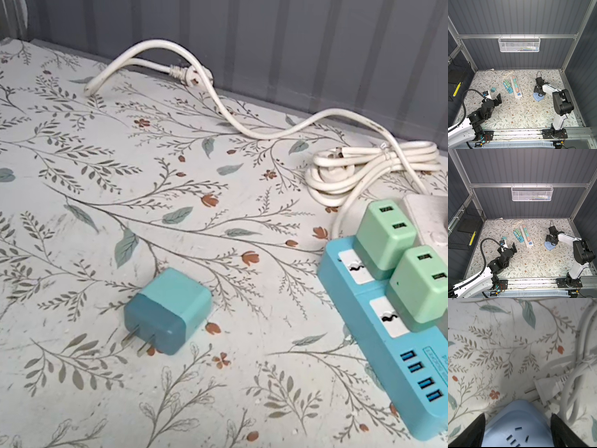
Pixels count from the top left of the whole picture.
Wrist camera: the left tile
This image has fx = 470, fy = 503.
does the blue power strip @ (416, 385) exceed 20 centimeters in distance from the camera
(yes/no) yes
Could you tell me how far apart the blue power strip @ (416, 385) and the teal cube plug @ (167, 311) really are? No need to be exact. 17 centimeters
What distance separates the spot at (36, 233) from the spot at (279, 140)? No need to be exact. 26 centimeters
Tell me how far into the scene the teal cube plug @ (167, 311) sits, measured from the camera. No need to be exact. 33 centimeters
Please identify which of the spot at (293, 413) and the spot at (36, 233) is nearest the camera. the spot at (293, 413)
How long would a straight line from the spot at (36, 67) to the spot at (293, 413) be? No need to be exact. 46 centimeters
